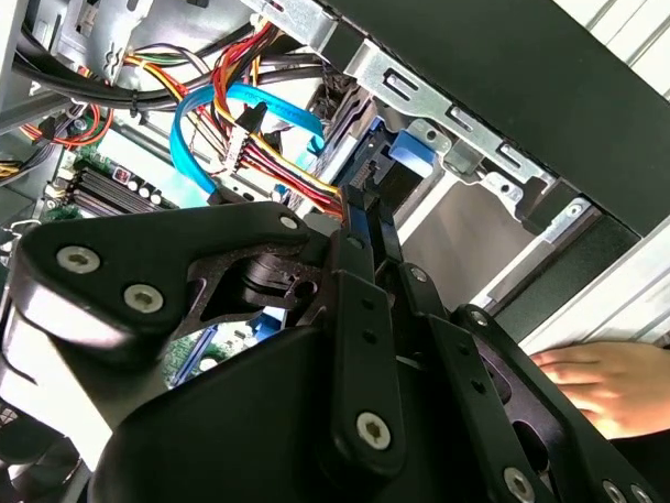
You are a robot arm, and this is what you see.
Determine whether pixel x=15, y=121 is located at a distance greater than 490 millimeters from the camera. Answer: no
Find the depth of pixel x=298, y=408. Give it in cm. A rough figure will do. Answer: roughly 7 centimeters
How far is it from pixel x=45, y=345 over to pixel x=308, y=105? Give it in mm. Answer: roughly 250 millimeters
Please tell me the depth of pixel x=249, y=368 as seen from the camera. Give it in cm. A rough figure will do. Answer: roughly 7 centimeters
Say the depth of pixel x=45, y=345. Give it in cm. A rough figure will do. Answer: roughly 7 centimeters
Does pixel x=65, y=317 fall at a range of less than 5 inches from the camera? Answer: yes
